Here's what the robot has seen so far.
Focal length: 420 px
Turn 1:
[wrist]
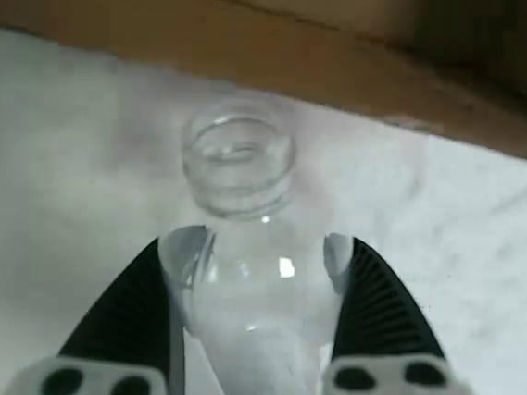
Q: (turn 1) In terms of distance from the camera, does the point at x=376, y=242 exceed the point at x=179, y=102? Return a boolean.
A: true
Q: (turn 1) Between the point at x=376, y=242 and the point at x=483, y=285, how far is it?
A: roughly 0.047 meters
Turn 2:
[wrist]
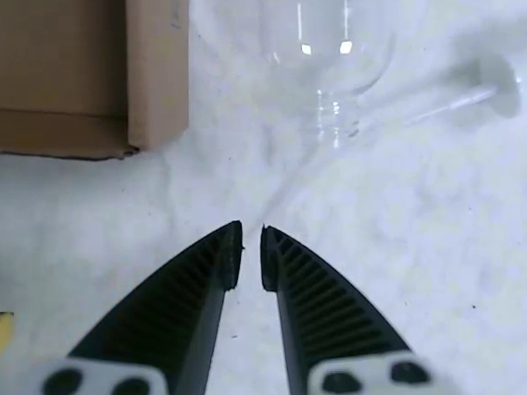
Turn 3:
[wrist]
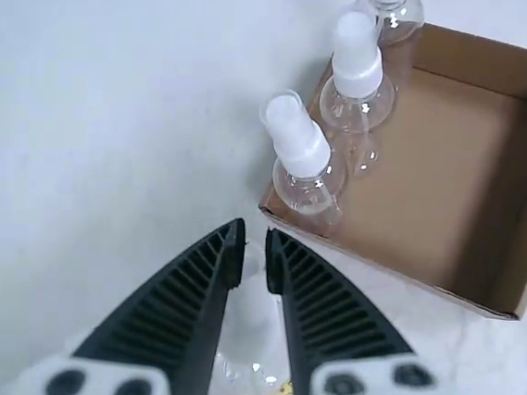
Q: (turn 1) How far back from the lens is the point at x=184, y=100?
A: roughly 0.130 meters
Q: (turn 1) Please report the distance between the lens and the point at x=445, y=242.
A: roughly 0.151 meters
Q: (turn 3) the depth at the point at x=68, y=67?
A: roughly 0.400 meters
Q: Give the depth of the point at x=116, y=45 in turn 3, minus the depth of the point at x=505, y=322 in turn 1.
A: 0.231 meters
